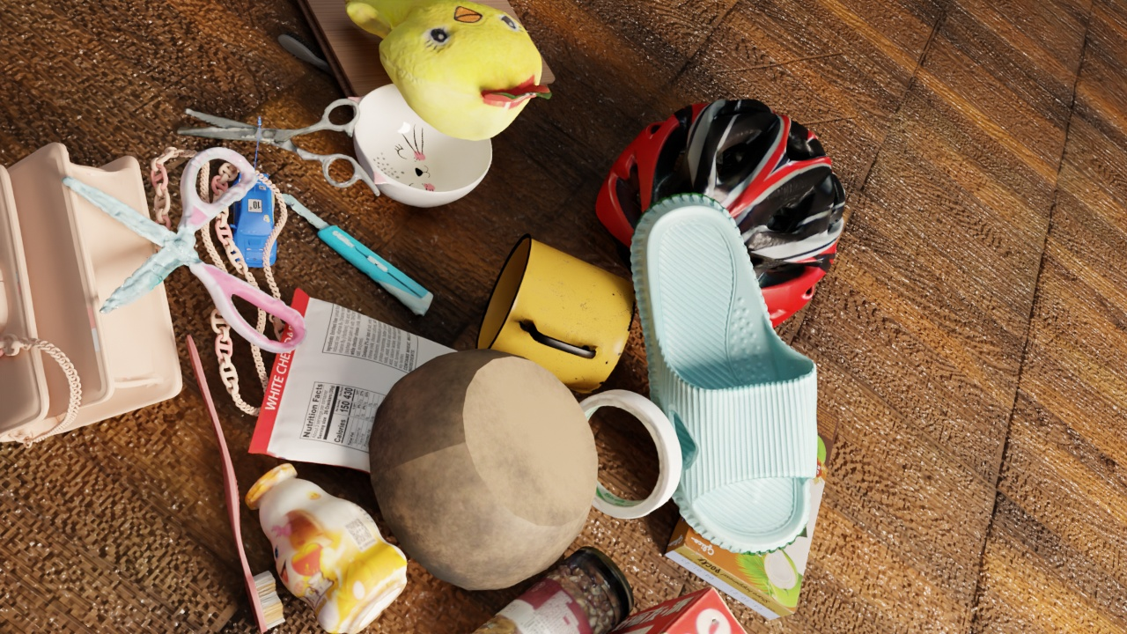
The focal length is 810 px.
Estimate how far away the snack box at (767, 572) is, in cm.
66.5
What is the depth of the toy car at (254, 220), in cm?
59.5
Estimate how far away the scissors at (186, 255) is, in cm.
50.4
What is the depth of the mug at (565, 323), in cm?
61.3
